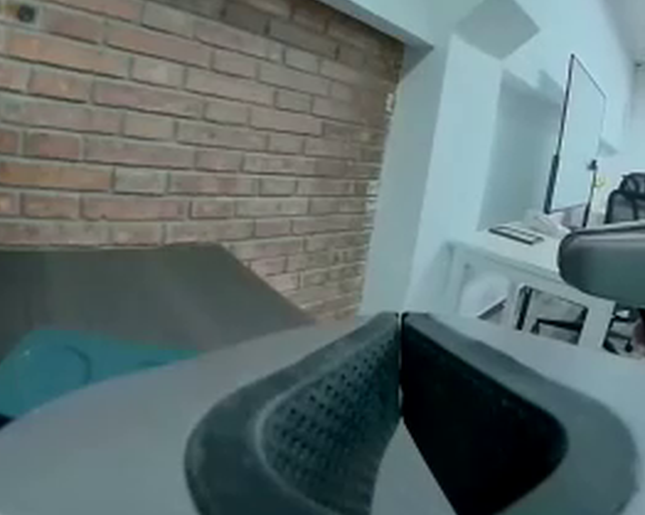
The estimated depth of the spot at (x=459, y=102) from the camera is 111.0 cm.
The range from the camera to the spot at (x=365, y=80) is 106.3 cm.
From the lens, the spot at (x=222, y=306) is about 69.5 cm away.
